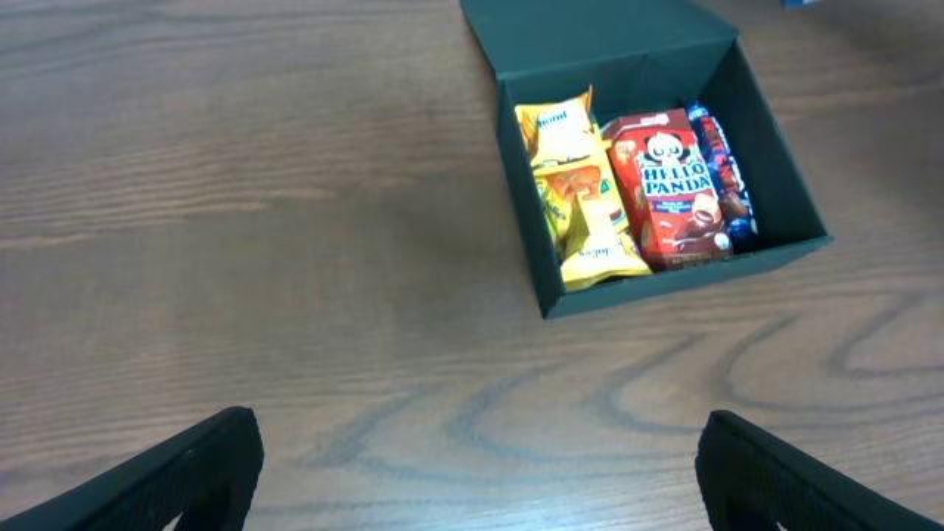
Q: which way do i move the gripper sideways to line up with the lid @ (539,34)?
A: Right
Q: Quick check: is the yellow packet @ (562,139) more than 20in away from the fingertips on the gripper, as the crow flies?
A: Nope
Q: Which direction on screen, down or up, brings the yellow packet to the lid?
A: Up
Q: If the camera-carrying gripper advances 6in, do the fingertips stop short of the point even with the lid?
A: Yep
